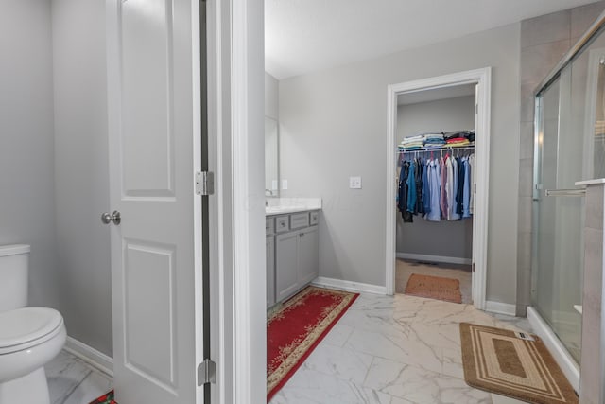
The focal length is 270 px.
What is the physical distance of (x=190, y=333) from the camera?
1006 mm

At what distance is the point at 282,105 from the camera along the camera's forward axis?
313 centimetres

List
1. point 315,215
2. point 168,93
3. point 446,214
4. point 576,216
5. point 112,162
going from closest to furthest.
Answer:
point 168,93
point 112,162
point 576,216
point 315,215
point 446,214

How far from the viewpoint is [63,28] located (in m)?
1.61

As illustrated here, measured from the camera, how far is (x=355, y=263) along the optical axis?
281cm

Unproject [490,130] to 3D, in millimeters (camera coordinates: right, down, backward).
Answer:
(1535, -588, -2242)

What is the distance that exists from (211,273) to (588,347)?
1273 millimetres

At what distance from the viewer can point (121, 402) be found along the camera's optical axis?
1.26m

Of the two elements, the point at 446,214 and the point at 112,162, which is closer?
the point at 112,162

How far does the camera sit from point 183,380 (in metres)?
1.04

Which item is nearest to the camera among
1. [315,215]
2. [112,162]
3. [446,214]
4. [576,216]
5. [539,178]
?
[112,162]

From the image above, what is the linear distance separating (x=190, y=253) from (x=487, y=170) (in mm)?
2351

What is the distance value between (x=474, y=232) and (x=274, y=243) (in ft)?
5.63

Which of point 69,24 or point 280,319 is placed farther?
point 280,319

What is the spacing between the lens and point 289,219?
2387mm

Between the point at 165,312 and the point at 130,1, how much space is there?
129 cm

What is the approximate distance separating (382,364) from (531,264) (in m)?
1.52

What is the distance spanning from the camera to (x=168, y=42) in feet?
3.36

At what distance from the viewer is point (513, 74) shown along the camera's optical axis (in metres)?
2.18

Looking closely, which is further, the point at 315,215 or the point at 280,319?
the point at 315,215

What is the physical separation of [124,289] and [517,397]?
1916mm

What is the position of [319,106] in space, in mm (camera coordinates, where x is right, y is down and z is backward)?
(187, -1023, -2936)

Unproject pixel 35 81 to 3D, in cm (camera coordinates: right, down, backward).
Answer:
(-157, -70, -161)
